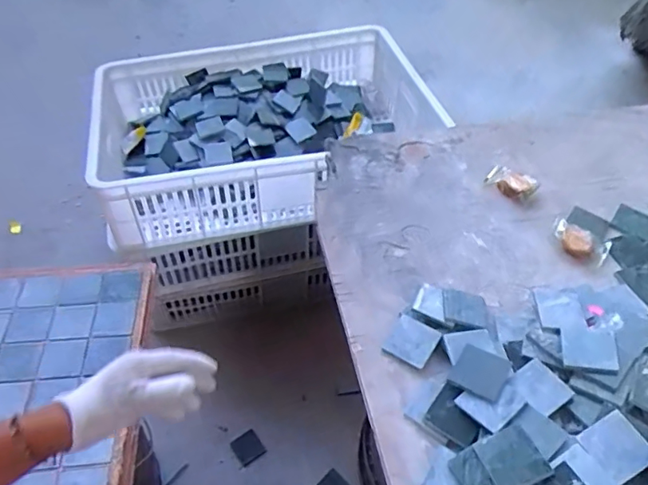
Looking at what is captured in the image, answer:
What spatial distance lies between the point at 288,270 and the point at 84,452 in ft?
1.895

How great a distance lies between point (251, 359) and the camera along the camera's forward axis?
1.143 metres

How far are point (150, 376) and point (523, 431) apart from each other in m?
0.351

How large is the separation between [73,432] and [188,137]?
64.3 centimetres

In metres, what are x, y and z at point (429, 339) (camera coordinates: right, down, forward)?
(0.119, 0.109, 0.589)

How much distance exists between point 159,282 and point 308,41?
22.61 inches

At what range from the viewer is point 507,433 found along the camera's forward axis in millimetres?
492

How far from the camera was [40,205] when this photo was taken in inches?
53.18

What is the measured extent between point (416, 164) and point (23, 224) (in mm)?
1058

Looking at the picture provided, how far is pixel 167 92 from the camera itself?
3.528 feet

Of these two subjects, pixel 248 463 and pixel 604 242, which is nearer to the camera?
pixel 604 242

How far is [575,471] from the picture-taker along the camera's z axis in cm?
46.9

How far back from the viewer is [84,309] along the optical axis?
676mm

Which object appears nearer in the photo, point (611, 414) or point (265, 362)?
point (611, 414)

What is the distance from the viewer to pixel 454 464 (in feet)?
1.601

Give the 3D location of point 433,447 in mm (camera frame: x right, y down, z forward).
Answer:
(108, 202, 516)

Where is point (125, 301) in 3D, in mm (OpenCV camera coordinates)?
(-262, 78, 692)

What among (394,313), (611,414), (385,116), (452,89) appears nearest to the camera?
(611,414)

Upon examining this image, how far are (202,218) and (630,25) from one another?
59.49 inches

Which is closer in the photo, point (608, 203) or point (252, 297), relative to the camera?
point (608, 203)

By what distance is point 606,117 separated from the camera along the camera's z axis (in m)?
0.917

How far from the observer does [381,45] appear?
1101mm

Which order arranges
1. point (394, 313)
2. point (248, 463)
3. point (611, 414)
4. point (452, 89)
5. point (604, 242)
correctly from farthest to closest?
point (452, 89), point (248, 463), point (604, 242), point (394, 313), point (611, 414)
